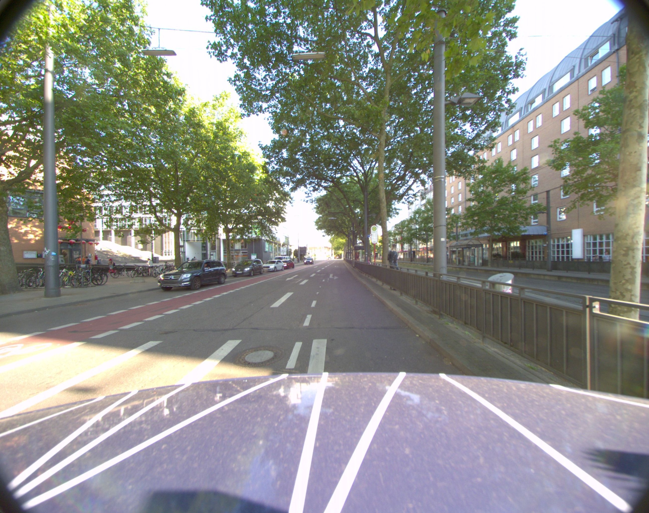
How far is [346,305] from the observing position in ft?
25.4

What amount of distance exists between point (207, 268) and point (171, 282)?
2.61m

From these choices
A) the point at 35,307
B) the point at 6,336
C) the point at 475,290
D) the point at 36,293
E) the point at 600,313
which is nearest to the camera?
the point at 475,290

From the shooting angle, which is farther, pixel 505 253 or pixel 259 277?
pixel 505 253

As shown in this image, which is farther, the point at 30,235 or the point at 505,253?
the point at 505,253

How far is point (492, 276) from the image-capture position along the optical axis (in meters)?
18.3

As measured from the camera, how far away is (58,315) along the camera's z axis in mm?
7427

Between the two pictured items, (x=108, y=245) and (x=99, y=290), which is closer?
(x=99, y=290)

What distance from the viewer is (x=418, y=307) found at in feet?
20.8

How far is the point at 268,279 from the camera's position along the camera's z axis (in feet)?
59.0

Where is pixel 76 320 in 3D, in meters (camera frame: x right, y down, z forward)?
(-7.51, 1.84, 6.86)

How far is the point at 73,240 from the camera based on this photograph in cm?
1182

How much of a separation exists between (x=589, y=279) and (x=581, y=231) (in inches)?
877

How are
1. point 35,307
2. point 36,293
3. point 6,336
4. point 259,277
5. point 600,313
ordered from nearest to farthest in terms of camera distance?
1. point 6,336
2. point 600,313
3. point 35,307
4. point 36,293
5. point 259,277

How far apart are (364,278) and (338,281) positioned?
1.71m

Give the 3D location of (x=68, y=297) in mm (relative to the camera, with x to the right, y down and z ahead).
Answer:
(-11349, 1683, 10057)

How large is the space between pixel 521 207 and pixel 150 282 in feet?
107

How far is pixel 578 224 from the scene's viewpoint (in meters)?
27.3

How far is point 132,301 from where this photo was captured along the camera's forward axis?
9.94 m

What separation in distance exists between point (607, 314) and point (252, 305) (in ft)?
35.7

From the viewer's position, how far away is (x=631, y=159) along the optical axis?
2070 mm

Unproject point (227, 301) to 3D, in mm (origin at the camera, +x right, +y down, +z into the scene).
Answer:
(-3927, 1719, 9142)

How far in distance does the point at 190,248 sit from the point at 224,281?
204 ft
